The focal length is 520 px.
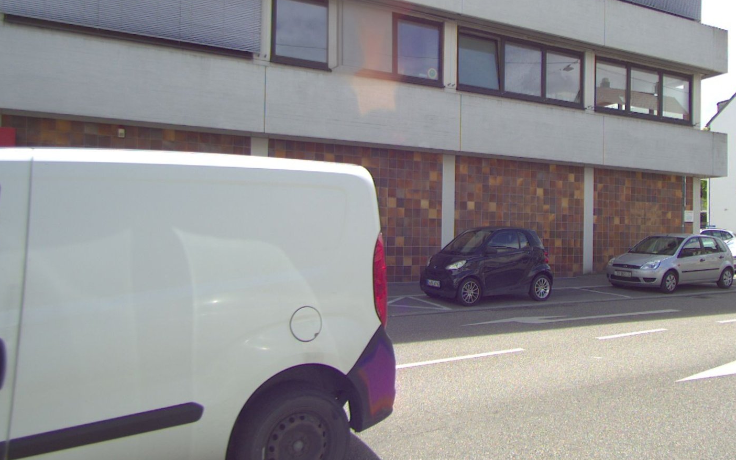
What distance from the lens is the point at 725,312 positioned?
8.93 metres

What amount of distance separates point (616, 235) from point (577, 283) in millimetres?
4629

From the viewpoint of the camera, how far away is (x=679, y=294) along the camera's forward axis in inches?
463

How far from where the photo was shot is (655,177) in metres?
17.5

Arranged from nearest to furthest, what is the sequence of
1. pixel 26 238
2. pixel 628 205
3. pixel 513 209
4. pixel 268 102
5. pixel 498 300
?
pixel 26 238 → pixel 498 300 → pixel 268 102 → pixel 513 209 → pixel 628 205

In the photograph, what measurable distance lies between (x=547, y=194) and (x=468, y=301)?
7064 millimetres

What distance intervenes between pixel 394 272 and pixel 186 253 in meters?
1.14

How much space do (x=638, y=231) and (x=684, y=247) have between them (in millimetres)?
4529

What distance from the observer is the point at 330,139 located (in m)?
13.2

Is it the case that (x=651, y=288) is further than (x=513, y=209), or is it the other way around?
(x=513, y=209)

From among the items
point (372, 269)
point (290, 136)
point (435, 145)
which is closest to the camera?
point (372, 269)

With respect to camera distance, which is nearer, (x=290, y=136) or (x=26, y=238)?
(x=26, y=238)

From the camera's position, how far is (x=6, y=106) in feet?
35.0

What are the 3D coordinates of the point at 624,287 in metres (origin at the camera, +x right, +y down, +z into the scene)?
(6.40, 1.39, 12.48)

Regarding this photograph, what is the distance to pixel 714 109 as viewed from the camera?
4330cm

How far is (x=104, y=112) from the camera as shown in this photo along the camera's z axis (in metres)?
10.8

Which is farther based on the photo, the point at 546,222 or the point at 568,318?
the point at 546,222

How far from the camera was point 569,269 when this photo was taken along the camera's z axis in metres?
16.2

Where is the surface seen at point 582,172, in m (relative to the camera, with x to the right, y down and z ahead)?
(6.98, -1.78, 16.31)

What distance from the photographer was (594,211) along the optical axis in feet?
54.2

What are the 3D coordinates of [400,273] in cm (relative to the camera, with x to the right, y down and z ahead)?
(20, 24, 304)

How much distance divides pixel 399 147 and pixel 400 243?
36.4 feet

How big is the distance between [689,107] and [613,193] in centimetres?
500
